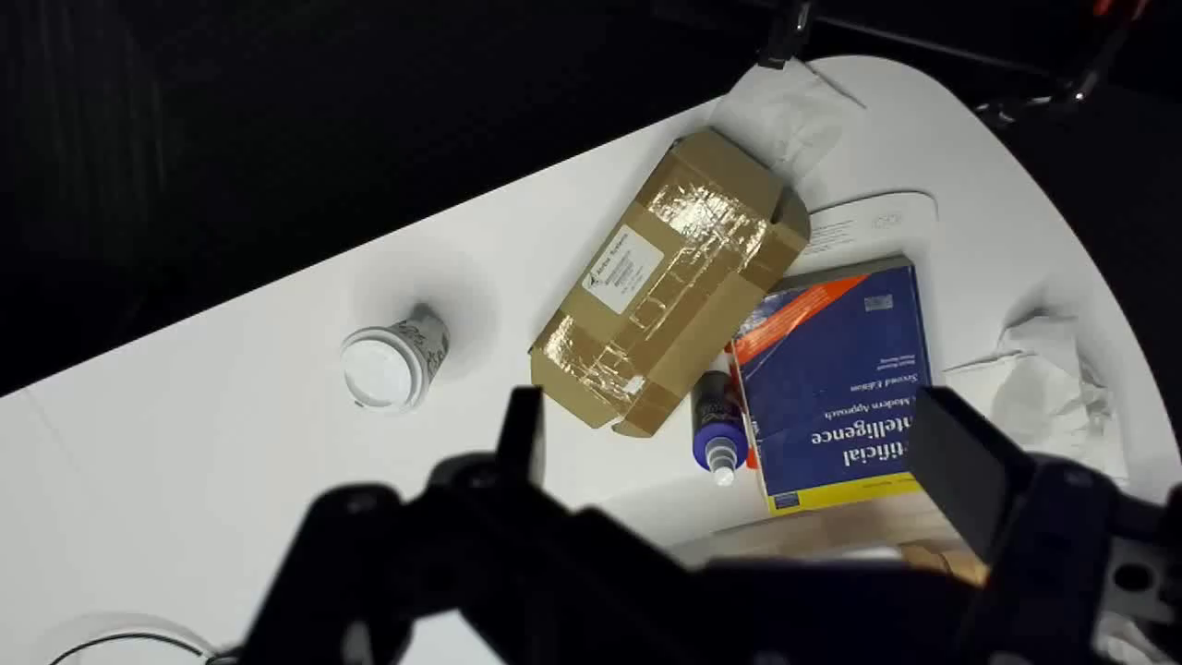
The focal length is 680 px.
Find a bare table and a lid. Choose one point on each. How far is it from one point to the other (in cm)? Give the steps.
Bare table: at (232, 442), depth ≈ 84.0 cm
Lid: at (379, 370), depth ≈ 65.2 cm
Offset across the image ≈ 26.1 cm
Depth offset = 84.0 - 65.2 = 18.8 cm
Distance = sqrt(offset across the image^2 + depth offset^2) = sqrt(26.1^2 + 18.8^2) = 32.2 cm
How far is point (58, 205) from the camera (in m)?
1.57
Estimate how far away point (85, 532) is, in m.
0.92
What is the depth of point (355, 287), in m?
0.76
